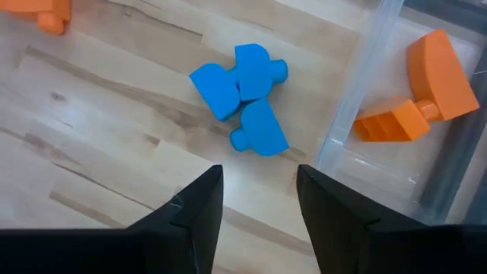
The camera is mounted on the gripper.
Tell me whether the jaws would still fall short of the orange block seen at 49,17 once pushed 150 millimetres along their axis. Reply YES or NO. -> YES
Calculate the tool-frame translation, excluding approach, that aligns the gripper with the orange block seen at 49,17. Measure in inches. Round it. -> Aligning the claw with the orange block seen at 49,17 in the tool frame takes 10 inches left and 3 inches up.
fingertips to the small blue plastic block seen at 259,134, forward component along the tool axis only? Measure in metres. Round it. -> The gripper's remaining advance to be level with the small blue plastic block seen at 259,134 is 0.17 metres.
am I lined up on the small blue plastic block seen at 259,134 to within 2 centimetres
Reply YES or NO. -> NO
